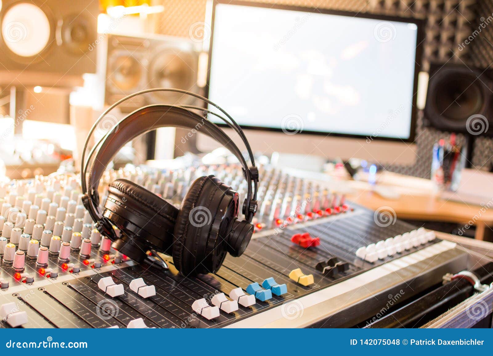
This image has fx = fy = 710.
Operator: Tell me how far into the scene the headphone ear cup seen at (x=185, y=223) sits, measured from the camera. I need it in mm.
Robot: Somewhere near 704 millimeters.
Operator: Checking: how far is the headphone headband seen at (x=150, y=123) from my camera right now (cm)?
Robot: It's 75.2 centimeters away.
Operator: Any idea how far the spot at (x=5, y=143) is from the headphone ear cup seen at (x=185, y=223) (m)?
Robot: roughly 0.433 meters
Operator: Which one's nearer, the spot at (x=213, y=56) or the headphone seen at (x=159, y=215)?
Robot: That's the headphone seen at (x=159, y=215).
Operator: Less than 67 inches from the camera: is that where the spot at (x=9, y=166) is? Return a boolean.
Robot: true
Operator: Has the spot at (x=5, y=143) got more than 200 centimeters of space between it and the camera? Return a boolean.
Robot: false
